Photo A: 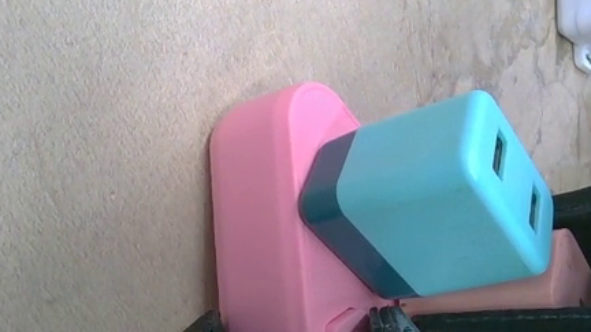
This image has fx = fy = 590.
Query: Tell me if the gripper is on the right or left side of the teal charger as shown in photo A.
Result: left
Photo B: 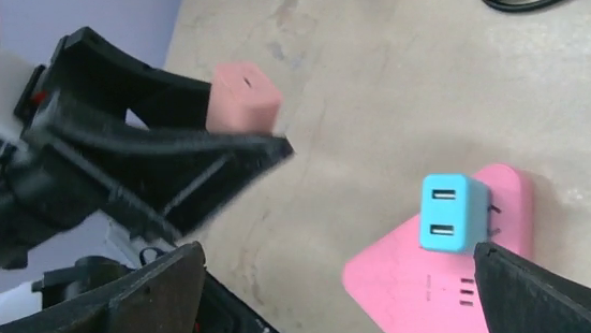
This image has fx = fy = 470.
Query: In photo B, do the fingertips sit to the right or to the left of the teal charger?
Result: left
